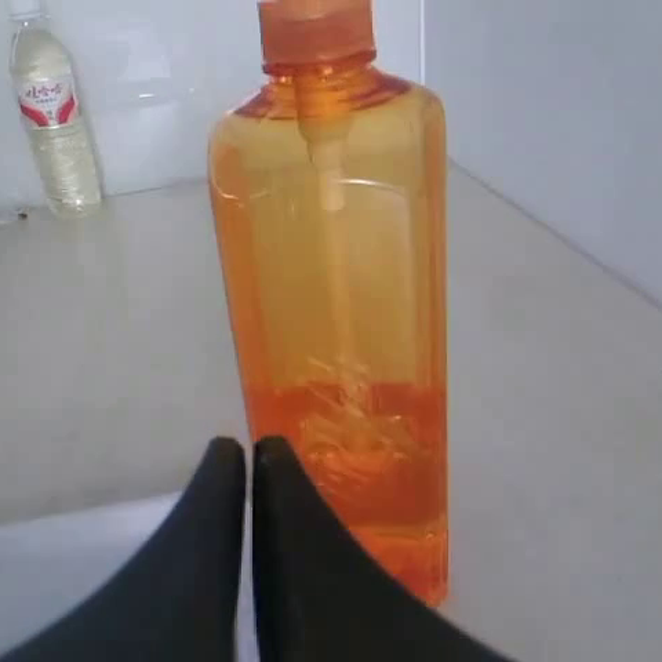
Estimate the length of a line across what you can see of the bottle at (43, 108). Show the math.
True size ~ 6.0 cm
Edges: (22, 114), (77, 100)
Size in the image = sqrt((77 - 22)**2 + (114 - 100)**2) = 57 px
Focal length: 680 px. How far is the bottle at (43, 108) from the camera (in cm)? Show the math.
Depth = focal length * true size / size in the image = 680 * 6.0 / 57 = 71.6 cm
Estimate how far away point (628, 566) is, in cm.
29.1
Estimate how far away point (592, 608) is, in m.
0.28
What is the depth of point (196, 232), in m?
0.71
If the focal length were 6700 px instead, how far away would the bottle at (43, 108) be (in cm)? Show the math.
Depth = focal length * true size / size in the image = 6700 * 6.0 / 57 = 705.3 cm
